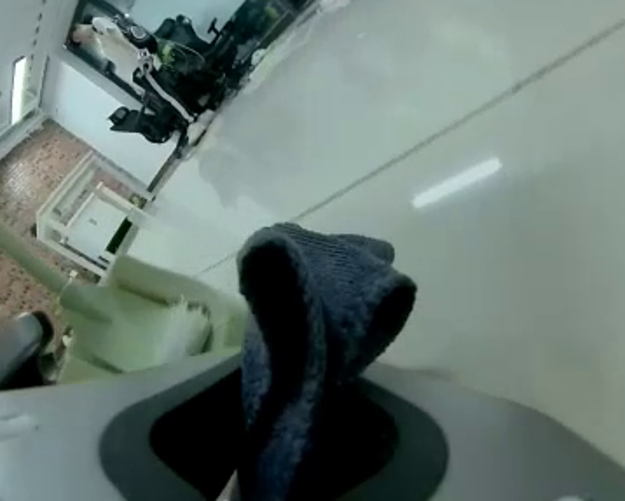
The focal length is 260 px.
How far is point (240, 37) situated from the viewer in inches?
100.14

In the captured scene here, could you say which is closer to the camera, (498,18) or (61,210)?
(498,18)

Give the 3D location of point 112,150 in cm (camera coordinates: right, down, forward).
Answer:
(-337.8, -163.9, 353.2)

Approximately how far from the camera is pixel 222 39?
6.203 ft

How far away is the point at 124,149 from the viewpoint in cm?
350.4

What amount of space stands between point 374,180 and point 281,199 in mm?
117

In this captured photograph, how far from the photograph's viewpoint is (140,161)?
12.176 ft

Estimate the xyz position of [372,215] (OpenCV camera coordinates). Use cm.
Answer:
(4.1, -2.3, 17.5)

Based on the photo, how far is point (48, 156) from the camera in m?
2.821

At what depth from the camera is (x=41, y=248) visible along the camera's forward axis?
2555mm

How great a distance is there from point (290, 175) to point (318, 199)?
0.267 ft

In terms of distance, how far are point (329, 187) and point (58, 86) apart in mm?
5100

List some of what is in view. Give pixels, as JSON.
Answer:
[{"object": "cloth", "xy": [309, 343]}]

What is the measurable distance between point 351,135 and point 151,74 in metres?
2.025

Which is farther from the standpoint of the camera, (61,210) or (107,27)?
(61,210)

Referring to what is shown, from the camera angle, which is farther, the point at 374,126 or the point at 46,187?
the point at 46,187

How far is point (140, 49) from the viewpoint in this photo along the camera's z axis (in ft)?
4.456

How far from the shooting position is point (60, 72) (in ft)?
7.618
